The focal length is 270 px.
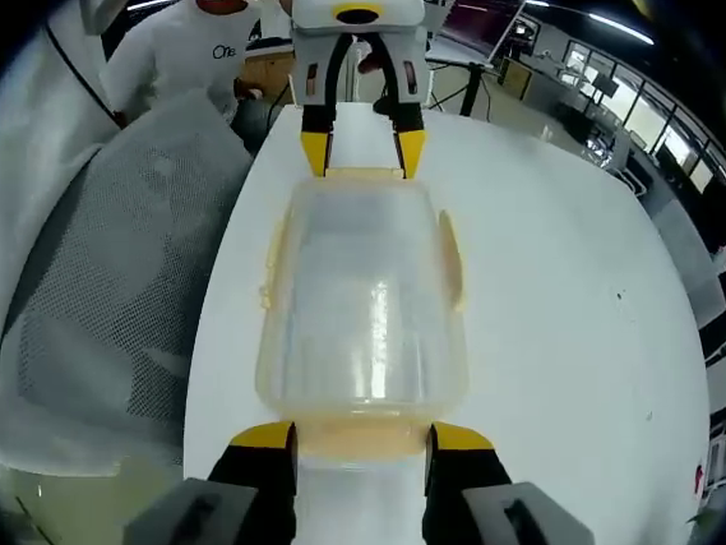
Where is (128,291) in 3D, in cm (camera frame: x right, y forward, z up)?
(-22.8, 18.7, -1.4)

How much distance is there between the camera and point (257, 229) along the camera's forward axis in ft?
0.978

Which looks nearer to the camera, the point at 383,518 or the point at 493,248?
the point at 383,518

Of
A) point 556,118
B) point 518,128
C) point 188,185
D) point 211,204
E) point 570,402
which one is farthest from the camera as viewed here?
point 556,118

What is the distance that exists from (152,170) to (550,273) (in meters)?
0.517

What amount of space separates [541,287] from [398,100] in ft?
0.883

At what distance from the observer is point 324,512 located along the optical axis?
0.148 meters

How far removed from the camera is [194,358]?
0.687 feet

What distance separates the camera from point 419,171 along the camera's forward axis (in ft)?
1.250

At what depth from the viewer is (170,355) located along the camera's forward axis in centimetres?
21.8

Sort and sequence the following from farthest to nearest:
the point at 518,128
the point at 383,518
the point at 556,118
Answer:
the point at 556,118
the point at 518,128
the point at 383,518

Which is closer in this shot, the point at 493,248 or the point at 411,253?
the point at 411,253

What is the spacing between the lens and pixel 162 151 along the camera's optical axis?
0.793ft

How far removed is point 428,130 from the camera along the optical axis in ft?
1.535

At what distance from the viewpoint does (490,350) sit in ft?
0.775

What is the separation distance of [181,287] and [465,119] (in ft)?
2.140

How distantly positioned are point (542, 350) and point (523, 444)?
10.5 centimetres

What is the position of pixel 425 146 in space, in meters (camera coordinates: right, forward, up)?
(0.110, 0.430, 0.224)

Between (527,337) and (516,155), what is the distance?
41.8 centimetres

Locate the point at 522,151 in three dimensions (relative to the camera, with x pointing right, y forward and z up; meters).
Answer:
(0.360, 0.486, 0.280)

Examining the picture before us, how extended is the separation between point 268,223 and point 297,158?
14.2cm

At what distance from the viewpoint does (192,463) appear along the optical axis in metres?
0.154

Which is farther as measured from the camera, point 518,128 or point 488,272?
point 518,128
